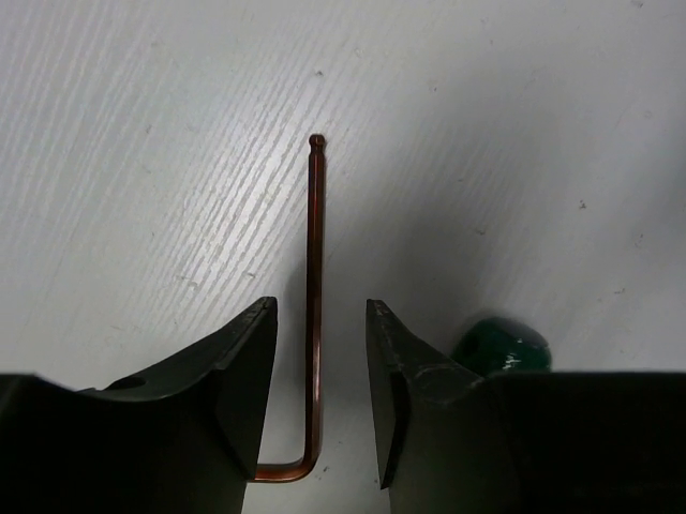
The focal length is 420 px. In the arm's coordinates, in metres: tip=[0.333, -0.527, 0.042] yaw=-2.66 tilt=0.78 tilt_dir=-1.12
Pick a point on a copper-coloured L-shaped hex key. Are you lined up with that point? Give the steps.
Copper-coloured L-shaped hex key: pixel (316, 237)
Going straight down, the gripper lands at: (320, 297)
Offset right in the picture ≈ -0.002 m
Offset up in the picture ≈ 0.025 m
Picture right, in the arm's axes = (cos(yaw), sin(yaw)) = (cos(-2.66), sin(-2.66)) = (-0.886, -0.463)
Picture up, in the arm's axes = (-sin(yaw), cos(yaw)) = (0.463, -0.886)
Move = offset right × picture right + offset up × picture up = -0.002 × (-0.886, -0.463) + 0.025 × (0.463, -0.886) = (0.013, -0.021) m
Goal = tip + move = (0.333, -0.527) + (0.013, -0.021) = (0.346, -0.548) m
Length of the move = √(0.013² + (-0.021)²) = 0.025 m
Lined up (within 0.02 m)? 0.025 ≥ 0.02, so no
